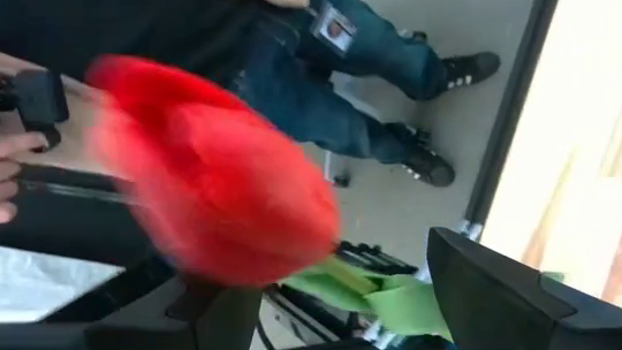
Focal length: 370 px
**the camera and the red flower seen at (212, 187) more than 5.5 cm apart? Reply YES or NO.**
YES

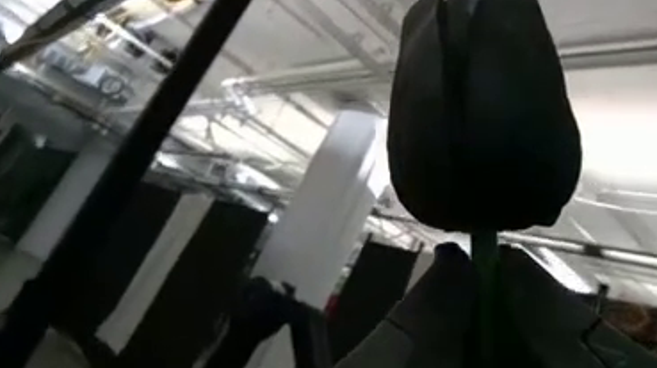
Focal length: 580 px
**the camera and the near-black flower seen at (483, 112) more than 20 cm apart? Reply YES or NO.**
NO

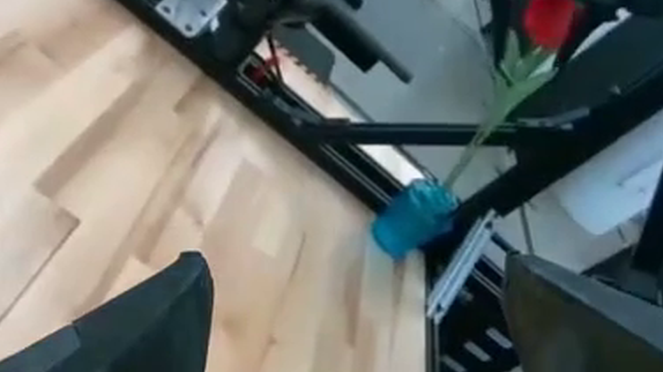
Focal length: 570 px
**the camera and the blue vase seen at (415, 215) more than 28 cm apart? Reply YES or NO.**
YES

